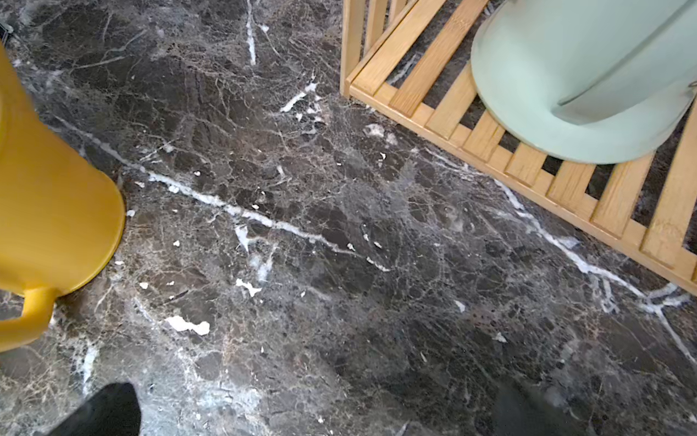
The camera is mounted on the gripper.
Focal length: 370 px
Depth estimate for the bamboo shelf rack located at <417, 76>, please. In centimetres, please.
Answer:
~29.1cm
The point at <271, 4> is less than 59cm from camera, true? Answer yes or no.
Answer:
yes
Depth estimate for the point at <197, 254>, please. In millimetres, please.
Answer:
~258mm
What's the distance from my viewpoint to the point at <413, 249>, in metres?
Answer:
~0.269m
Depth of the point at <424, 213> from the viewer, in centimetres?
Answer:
~27.8cm
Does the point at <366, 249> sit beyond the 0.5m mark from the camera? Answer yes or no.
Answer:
no
